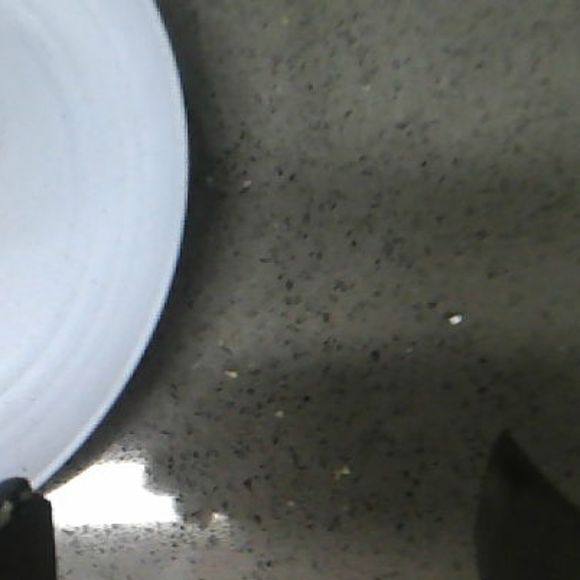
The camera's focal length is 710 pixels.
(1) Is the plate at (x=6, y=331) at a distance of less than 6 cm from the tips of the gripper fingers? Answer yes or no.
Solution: no
